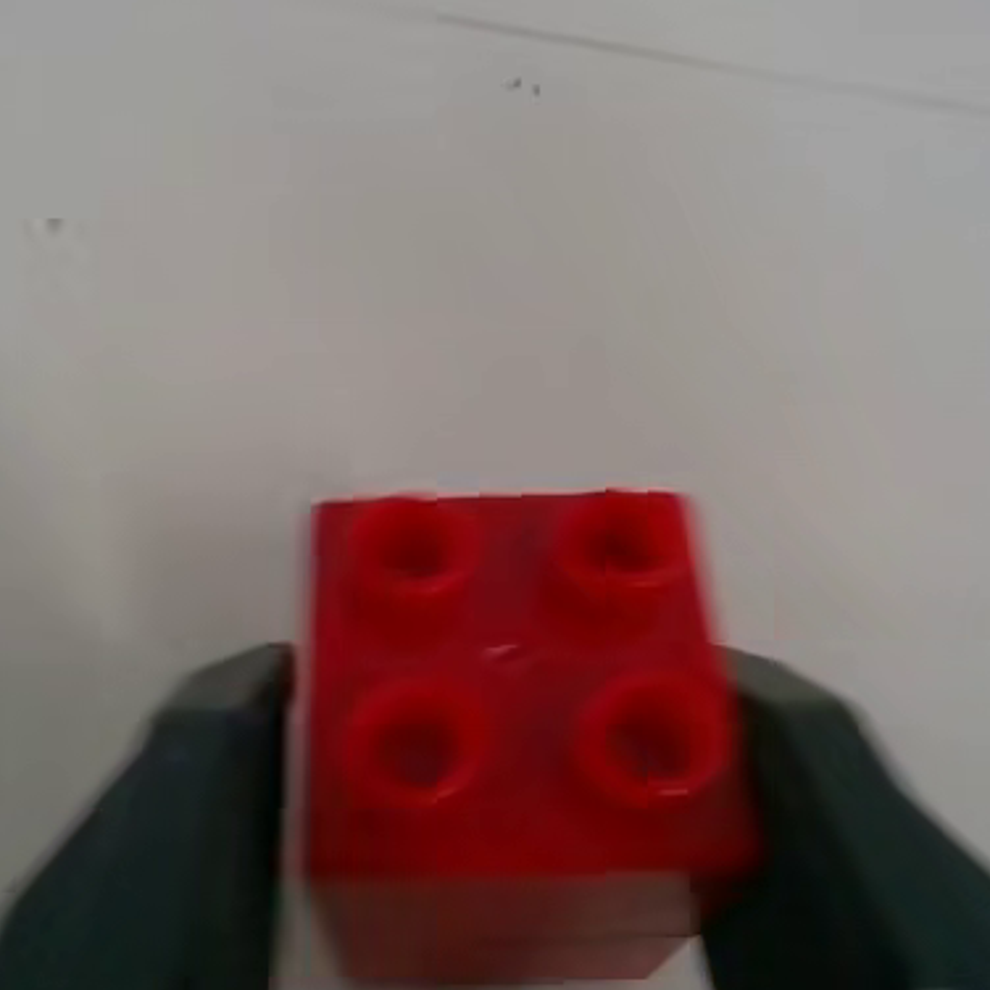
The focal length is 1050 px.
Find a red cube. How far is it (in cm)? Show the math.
Pixel: (517, 717)
Endpoints: (306, 743), (737, 732)
Span in the image = √((737 − 306)² + (743 − 732)²) = 431 px
Physical span ≈ 3.2 cm
Depth = focal length × physical span / span in the image = 1050 × 3.2 / 431 = 7.8 cm
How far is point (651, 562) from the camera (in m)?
0.084
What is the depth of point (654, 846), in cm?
7.3
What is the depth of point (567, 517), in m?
0.083
